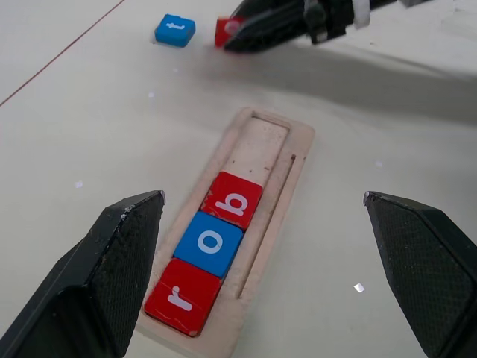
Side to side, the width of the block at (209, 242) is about 3.1 centimetres.
